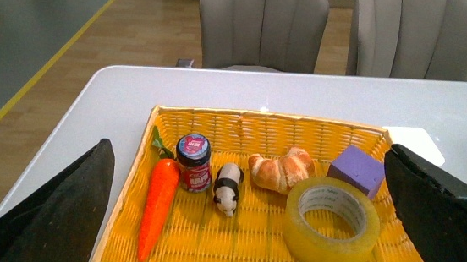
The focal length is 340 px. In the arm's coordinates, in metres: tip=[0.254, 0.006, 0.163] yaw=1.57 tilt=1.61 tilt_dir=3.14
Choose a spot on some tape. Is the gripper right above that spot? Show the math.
Tape: at (332, 225)
Where the gripper would land: below the image
Offset right in the image ≈ 0.159 m
Offset up in the image ≈ 0.228 m
Image right, in the arm's axes = (cos(yaw), sin(yaw)) = (cos(1.57), sin(1.57)) = (0.001, 1.000)
Image up, in the arm's axes = (-sin(yaw), cos(yaw)) = (-1.000, 0.001)
Move = offset right × image right + offset up × image up = 0.159 × (0.001, 1.000) + 0.228 × (-1.000, 0.001) = (-0.228, 0.159) m
Target = tip + move = (0.254, 0.006) + (-0.228, 0.159) = (0.026, 0.165) m
Distance to move = √((-0.228)² + 0.159²) = 0.278 m
Lined up (within 0.02 m)? 0.278 ≥ 0.02, so no
